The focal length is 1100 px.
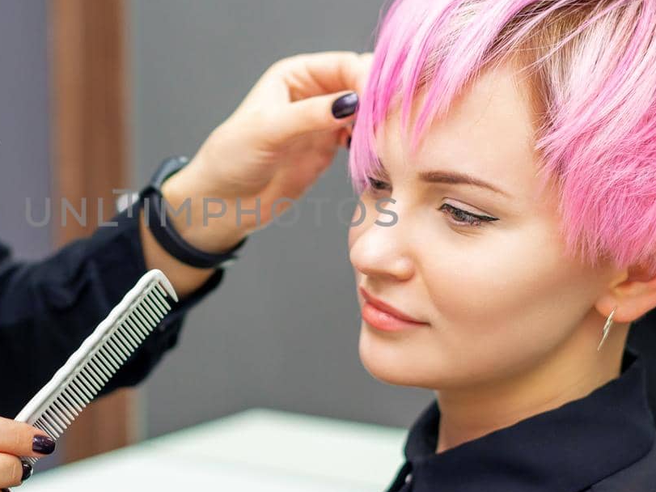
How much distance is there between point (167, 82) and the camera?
47.8 inches

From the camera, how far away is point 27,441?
1.92 ft

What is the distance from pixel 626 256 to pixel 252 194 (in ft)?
0.99

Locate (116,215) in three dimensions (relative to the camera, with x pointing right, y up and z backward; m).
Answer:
(-0.18, 0.03, -0.90)

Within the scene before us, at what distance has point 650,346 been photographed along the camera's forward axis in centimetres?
128

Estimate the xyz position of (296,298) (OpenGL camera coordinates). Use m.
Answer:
(-0.04, -0.06, -1.26)

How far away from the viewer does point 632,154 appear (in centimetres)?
70

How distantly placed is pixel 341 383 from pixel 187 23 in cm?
45

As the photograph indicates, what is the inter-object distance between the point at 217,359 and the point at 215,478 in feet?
0.60

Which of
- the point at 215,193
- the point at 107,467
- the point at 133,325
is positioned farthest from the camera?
the point at 107,467

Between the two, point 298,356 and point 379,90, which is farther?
point 298,356

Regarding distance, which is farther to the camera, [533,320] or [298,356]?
[298,356]

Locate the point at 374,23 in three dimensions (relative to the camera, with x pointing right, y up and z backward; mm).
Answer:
(47, 228, -1131)

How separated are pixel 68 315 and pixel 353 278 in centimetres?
42

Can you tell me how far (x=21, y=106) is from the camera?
3.83 ft

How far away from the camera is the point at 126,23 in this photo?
4.08ft

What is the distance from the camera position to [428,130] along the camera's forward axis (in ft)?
2.38

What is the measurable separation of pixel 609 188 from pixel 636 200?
2 centimetres

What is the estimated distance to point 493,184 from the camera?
0.71 meters

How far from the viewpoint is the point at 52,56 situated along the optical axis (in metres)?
1.23

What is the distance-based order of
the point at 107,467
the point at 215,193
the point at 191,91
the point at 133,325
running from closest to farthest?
the point at 133,325 → the point at 215,193 → the point at 191,91 → the point at 107,467

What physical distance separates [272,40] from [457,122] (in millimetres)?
473

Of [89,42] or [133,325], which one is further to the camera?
[89,42]
